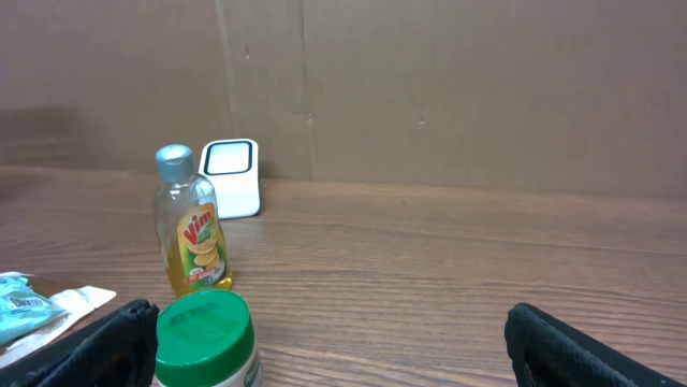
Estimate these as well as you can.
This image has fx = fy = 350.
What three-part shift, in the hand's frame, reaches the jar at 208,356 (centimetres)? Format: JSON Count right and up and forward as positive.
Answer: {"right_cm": -8.0, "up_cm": -10.6, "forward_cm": 7.7}
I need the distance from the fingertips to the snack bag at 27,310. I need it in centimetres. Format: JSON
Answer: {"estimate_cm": 36.8}
